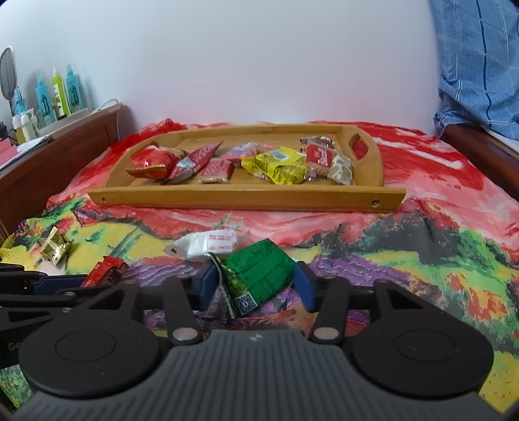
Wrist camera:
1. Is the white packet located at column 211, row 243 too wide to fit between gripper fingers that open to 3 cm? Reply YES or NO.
NO.
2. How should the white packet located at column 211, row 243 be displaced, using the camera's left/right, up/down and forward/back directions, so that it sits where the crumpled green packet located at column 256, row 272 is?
Right by 3.1 cm, down by 1.3 cm, back by 2.5 cm.
